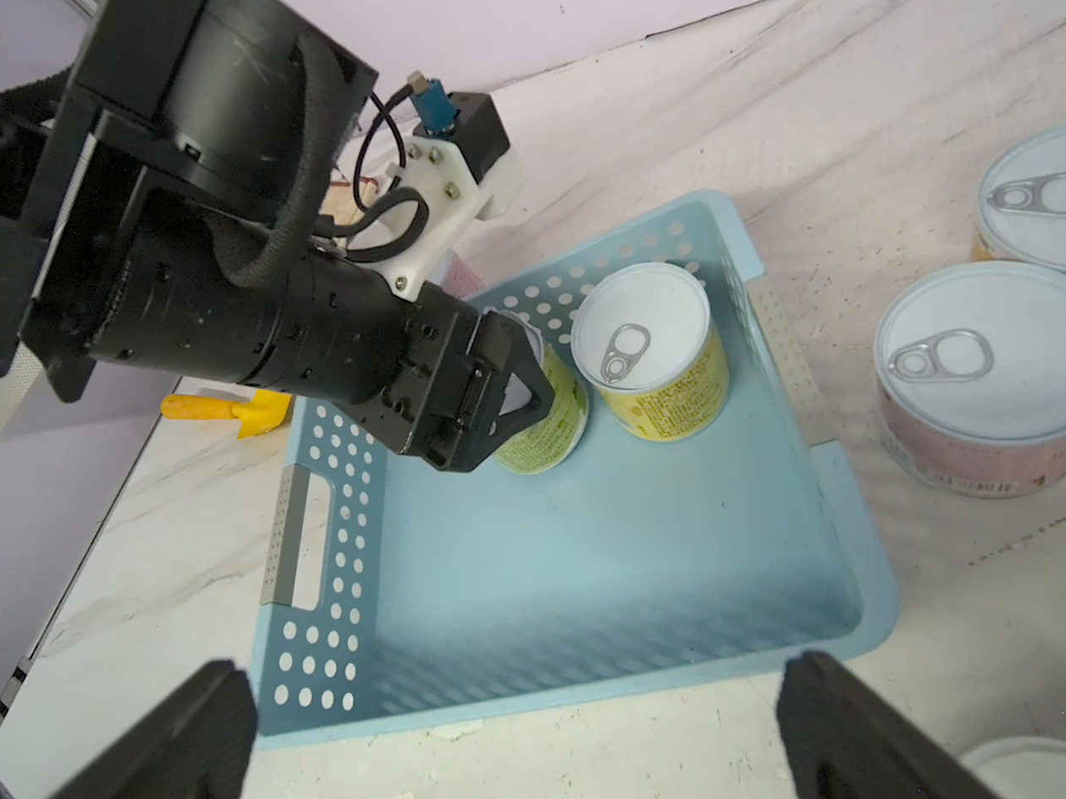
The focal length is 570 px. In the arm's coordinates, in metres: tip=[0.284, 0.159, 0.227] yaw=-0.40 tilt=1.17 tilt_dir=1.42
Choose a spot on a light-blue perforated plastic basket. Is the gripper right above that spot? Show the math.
Light-blue perforated plastic basket: at (640, 570)
Going straight down, the gripper lands at: (757, 768)
Offset right in the picture ≈ -0.040 m
Offset up in the picture ≈ 0.083 m
Picture right, in the arm's axes = (cos(yaw), sin(yaw)) = (cos(-0.40), sin(-0.40)) = (0.921, -0.389)
Picture up, in the arm's axes = (-sin(yaw), cos(yaw)) = (0.389, 0.921)
Move = offset right * picture right + offset up * picture up = -0.040 * (0.921, -0.389) + 0.083 * (0.389, 0.921) = (-0.005, 0.092) m
Goal = tip + move = (0.284, 0.159) + (-0.005, 0.092) = (0.279, 0.251) m
Length of the move = sqrt((-0.005)^2 + 0.092^2) = 0.092 m
Lined up (within 0.02 m)? 0.092 >= 0.02, so no
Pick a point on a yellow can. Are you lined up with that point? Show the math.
Yellow can: at (646, 342)
Going straight down, the gripper lands at: (757, 768)
Offset right in the picture ≈ -0.002 m
Offset up in the picture ≈ 0.170 m
Picture right, in the arm's axes = (cos(yaw), sin(yaw)) = (cos(-0.40), sin(-0.40)) = (0.921, -0.389)
Picture up, in the arm's axes = (-sin(yaw), cos(yaw)) = (0.389, 0.921)
Move = offset right * picture right + offset up * picture up = -0.002 * (0.921, -0.389) + 0.170 * (0.389, 0.921) = (0.064, 0.157) m
Goal = tip + move = (0.284, 0.159) + (0.064, 0.157) = (0.348, 0.316) m
Length of the move = sqrt(0.064^2 + 0.157^2) = 0.170 m
Lined up (within 0.02 m)? 0.170 >= 0.02, so no
